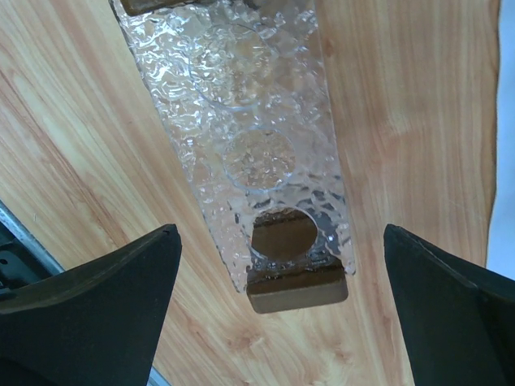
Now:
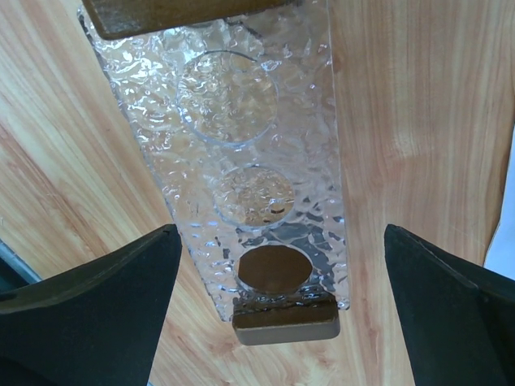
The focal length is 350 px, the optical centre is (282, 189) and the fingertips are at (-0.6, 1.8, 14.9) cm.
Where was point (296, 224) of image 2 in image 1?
[299, 185]
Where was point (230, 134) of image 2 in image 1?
[235, 99]
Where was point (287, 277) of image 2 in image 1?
[295, 241]
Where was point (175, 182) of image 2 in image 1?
[190, 147]
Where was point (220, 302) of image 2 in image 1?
[234, 271]
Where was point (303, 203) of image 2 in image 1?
[304, 163]
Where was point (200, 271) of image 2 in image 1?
[215, 238]
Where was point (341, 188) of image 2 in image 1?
[339, 159]
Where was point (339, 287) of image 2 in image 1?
[344, 249]
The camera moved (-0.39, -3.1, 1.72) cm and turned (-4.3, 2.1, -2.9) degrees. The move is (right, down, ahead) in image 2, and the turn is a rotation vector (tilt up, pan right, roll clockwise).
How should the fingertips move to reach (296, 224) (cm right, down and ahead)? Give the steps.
In image 1: (299, 185)
Lens distortion: small
With the camera's turn undone = (299, 185) rotated by (4.3, -2.1, 2.9) degrees = (287, 159)
Disparity in y = 159 - 224 = -65 px
Pixels from centre = 159 - 189 = -30 px
Depth = (focal length · move down - pixels from centre · move ahead) / disparity = (350 · (-3.1) - (-30) · 1.72) / (-65) = (-1085 - (-51.6)) / (-65) = -1033.4 / (-65) = 15.9 cm
Right of the camera = (x - centre x) · depth / focal length = (296 - 282) · 15.9 / 350 = 0.6 cm
Down from the camera = (y - centre y) · depth / focal length = (224 - 189) · 15.9 / 350 = 1.6 cm
From the fingertips = (right, down, depth) - fingertips = (0.6, 1.6, 15.9) - (-0.6, 1.8, 14.9) = (1.2, -0.2, 1.0) cm
Between the fingers? maybe
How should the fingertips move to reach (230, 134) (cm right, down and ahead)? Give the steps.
In image 1: (235, 99)
Lens distortion: small
With the camera's turn undone = (235, 99) rotated by (4.3, -2.1, 2.9) degrees = (226, 67)
Disparity in y = 67 - 134 = -67 px
Pixels from centre = 67 - 189 = -122 px
Depth = (focal length · move down - pixels from centre · move ahead) / disparity = (350 · (-3.1) - (-122) · 1.72) / (-67) = (-1085 - (-209.84)) / (-67) = -875.16 / (-67) = 13.1 cm
Right of the camera = (x - centre x) · depth / focal length = (230 - 282) · 13.1 / 350 = -1.9 cm
Down from the camera = (y - centre y) · depth / focal length = (134 - 189) · 13.1 / 350 = -2.1 cm
From the fingertips = (right, down, depth) - fingertips = (-1.9, -2.1, 13.1) - (-0.6, 1.8, 14.9) = (-1.3, -3.9, -1.8) cm
Between the fingers? no
